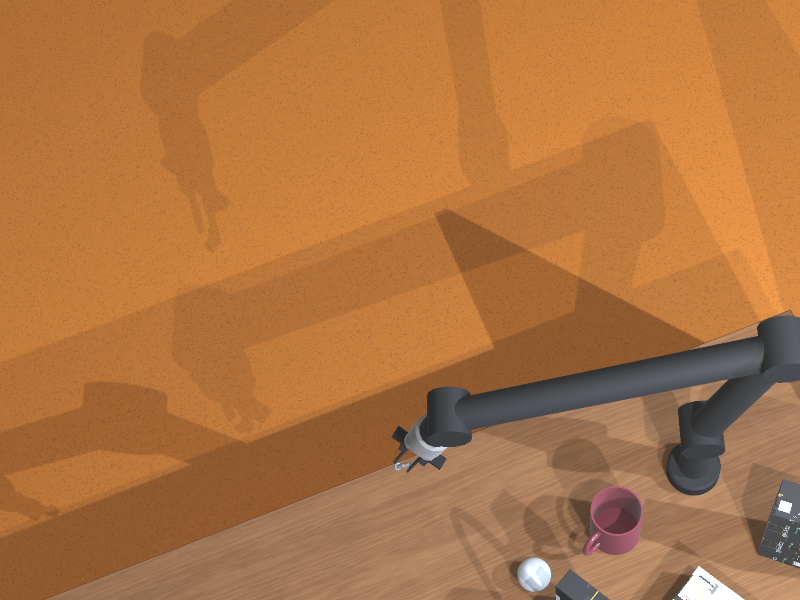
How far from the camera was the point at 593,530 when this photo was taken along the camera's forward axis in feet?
8.449

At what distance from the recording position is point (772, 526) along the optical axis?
244.9 centimetres

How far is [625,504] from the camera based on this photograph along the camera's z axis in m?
2.622

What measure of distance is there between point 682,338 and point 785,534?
3.371ft

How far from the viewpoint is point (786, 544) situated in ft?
8.196

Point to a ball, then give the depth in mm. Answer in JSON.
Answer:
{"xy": [534, 574], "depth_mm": 2561}

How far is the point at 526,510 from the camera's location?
2.669 metres

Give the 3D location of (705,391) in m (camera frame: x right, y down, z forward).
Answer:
(0.542, 0.162, 2.733)

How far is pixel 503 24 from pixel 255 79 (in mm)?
639

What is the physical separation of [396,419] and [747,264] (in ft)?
2.875

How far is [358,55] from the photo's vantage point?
12.700 ft

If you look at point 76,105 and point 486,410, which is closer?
point 486,410

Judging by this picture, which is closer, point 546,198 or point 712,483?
point 712,483

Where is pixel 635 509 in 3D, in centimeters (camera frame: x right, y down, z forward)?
(39.8, 35.4, 260.0)

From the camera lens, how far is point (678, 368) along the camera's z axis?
7.374 feet

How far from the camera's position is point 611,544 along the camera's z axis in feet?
8.428

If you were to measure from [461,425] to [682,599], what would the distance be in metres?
0.488

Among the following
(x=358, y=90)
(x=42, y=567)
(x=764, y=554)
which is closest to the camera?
(x=764, y=554)
